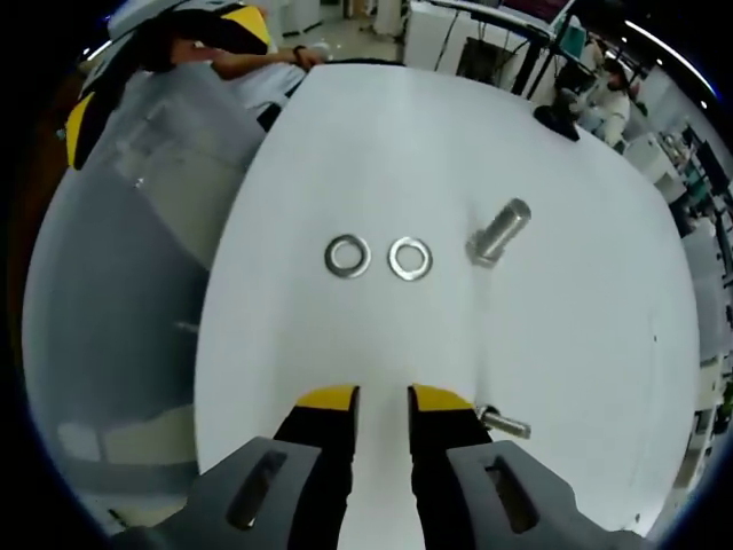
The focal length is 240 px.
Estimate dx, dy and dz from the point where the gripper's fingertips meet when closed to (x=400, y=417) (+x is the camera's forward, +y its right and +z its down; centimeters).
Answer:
(2.3, 1.3, 3.4)

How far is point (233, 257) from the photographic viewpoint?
18.2 cm

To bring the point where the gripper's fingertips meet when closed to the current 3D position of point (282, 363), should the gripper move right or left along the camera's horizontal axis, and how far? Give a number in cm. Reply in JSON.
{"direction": "left", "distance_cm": 7.0}

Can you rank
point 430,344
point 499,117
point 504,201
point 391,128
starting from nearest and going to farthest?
point 430,344
point 504,201
point 391,128
point 499,117

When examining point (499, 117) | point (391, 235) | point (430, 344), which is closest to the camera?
point (430, 344)

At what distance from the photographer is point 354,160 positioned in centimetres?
22.0

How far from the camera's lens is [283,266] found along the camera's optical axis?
0.181m

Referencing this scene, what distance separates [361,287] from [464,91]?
37.7cm

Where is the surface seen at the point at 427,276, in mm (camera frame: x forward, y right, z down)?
(184, 40, -3)

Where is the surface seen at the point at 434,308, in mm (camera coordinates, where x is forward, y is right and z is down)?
(176, 44, 21)

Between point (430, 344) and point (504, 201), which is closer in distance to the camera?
point (430, 344)

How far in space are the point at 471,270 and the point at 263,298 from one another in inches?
6.50

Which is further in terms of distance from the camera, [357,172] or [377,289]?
[357,172]

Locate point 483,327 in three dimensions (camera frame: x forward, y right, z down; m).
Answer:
(0.172, 0.084, 0.036)

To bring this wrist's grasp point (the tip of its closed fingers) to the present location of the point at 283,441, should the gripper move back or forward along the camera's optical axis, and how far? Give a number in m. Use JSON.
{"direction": "back", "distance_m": 0.063}

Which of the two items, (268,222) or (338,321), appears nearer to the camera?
(338,321)

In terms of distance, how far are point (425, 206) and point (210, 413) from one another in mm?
254

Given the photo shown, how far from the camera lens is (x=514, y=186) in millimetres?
224

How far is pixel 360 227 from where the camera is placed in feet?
0.640

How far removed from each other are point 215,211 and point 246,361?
0.537 feet

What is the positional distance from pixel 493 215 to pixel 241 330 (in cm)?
24.1

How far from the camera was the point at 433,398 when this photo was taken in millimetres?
91

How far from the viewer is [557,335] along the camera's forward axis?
171 millimetres

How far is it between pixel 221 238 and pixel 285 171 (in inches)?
3.59

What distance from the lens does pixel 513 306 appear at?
7.03 inches

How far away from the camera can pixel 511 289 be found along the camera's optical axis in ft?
0.602

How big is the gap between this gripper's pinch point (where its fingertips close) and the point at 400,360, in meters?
0.040
